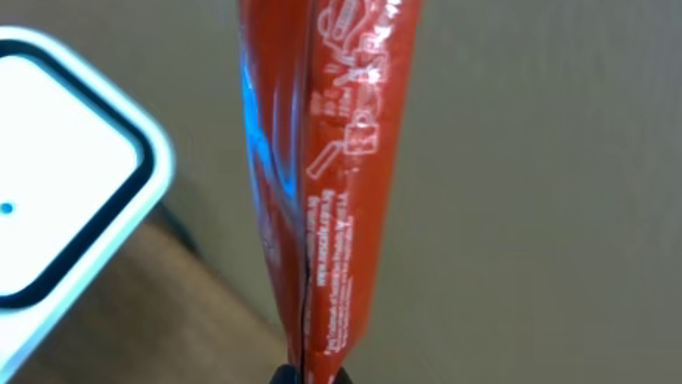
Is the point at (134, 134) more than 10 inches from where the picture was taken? No.
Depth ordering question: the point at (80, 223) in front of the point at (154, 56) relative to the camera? Yes.
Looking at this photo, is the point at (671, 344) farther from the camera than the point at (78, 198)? Yes.
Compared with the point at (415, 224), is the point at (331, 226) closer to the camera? Yes.
